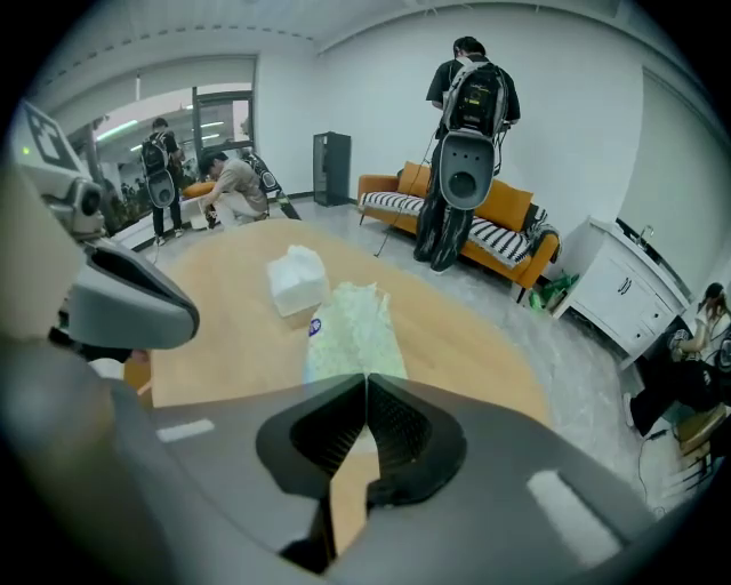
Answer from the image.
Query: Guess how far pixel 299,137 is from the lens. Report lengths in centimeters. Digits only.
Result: 222.3
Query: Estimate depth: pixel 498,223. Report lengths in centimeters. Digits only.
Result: 115.7
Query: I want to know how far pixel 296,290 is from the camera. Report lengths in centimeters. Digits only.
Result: 24.9
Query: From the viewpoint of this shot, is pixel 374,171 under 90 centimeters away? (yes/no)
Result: No
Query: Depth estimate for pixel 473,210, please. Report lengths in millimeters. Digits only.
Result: 961
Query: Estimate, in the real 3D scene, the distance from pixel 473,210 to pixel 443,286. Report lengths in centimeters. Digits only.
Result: 53.7
